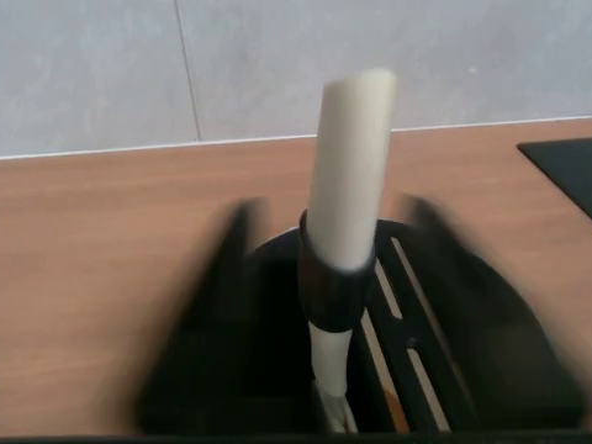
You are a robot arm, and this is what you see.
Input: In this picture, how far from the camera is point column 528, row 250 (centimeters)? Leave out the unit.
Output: 48.6
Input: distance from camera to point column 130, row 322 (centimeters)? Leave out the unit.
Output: 38.8
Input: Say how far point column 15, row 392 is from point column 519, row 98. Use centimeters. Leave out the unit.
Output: 85.1
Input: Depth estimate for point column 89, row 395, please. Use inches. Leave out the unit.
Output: 13.0
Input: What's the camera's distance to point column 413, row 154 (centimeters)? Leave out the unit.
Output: 66.3
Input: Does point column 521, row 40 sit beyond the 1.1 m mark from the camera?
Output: Nope.
